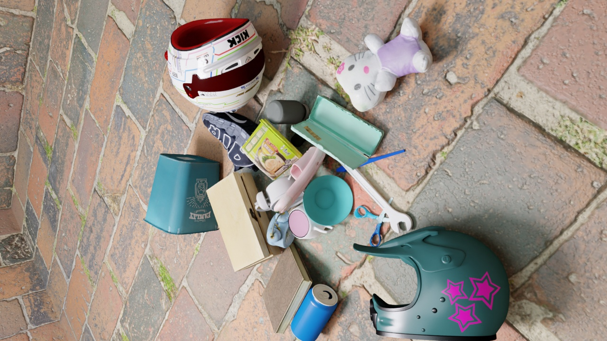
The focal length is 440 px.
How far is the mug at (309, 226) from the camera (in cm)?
108.5
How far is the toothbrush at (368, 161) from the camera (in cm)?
99.5
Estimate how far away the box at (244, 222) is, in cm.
120.7
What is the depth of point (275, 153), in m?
1.041
